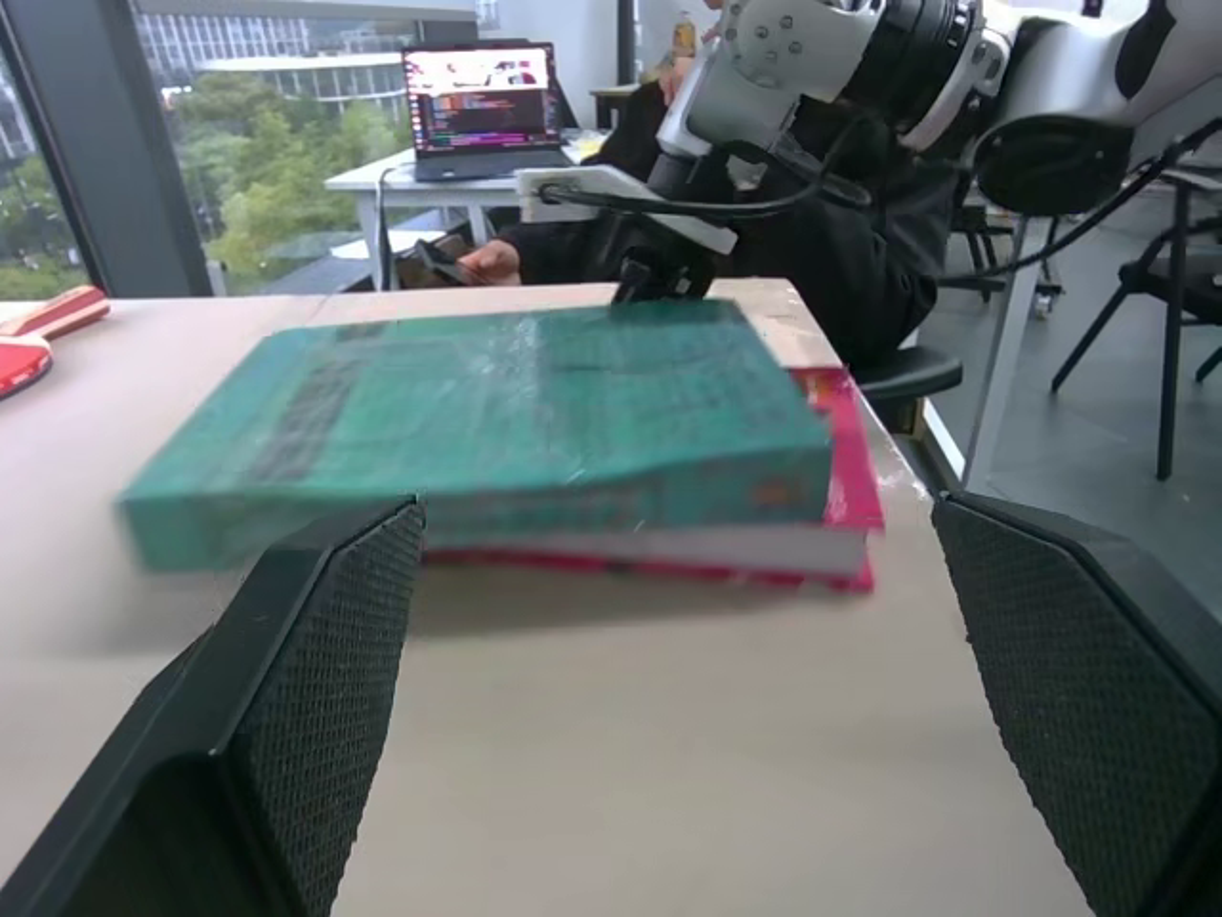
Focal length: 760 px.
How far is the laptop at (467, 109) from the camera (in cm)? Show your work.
Physical span ≈ 25.3 cm
Opposite edges: (411, 115), (561, 100)
Span in pixels = √((561 - 411)² + (115 - 100)²) = 151 px
Distance from the camera = focal length × physical span / span in pixels = 760 × 25.3 / 151 = 127.3 cm
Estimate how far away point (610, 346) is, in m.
0.346
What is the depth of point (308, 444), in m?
0.279
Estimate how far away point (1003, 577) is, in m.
0.086
